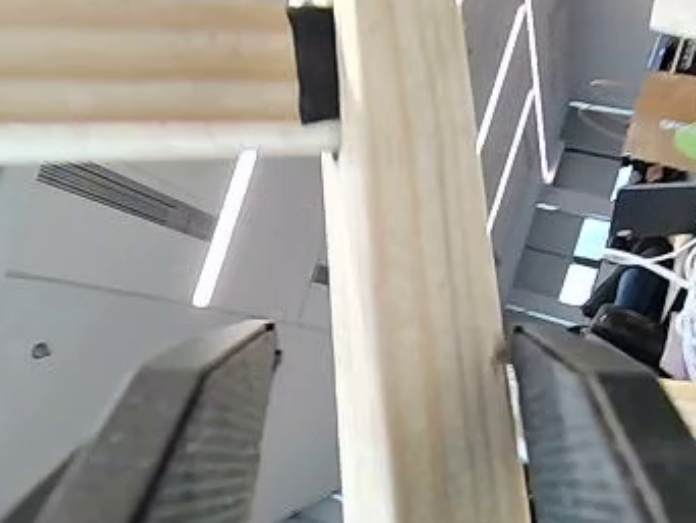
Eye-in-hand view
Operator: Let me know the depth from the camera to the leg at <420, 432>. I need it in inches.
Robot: 3.6 inches or so.
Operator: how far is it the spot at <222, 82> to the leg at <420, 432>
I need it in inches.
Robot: Straight line: 2.6 inches.
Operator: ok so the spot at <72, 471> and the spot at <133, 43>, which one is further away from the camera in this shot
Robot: The spot at <133, 43>, I'd say.
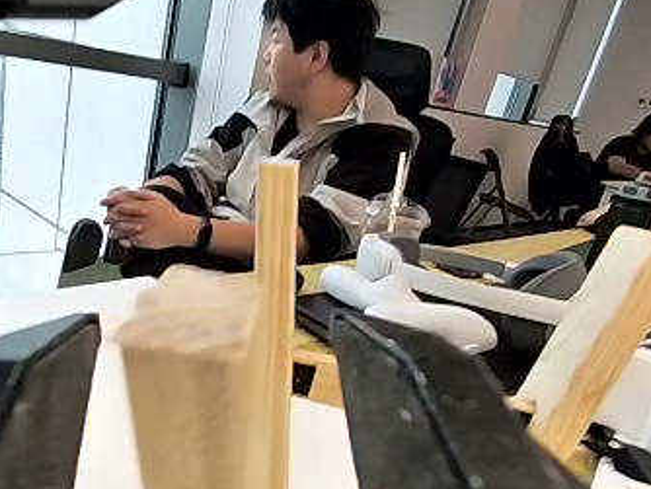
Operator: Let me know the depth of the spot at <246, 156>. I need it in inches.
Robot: 47.2 inches or so.
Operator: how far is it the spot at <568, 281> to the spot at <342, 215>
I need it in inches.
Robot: Straight line: 18.0 inches.
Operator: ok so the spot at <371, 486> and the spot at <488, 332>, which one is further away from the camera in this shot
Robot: The spot at <488, 332>, I'd say.
